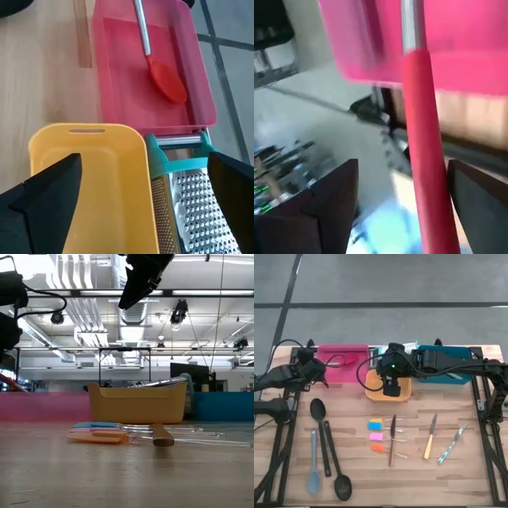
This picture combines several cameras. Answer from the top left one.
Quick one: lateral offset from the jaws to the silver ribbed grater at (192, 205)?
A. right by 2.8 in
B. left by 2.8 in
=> A
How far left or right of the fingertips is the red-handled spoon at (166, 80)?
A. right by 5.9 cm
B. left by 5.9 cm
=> A
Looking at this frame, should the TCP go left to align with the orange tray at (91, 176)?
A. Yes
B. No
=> A
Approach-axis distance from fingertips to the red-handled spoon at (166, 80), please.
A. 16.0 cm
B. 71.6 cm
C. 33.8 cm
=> C
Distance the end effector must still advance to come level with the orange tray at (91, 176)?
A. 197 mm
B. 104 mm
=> A
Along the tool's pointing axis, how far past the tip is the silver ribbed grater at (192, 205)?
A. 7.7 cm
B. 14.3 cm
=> B
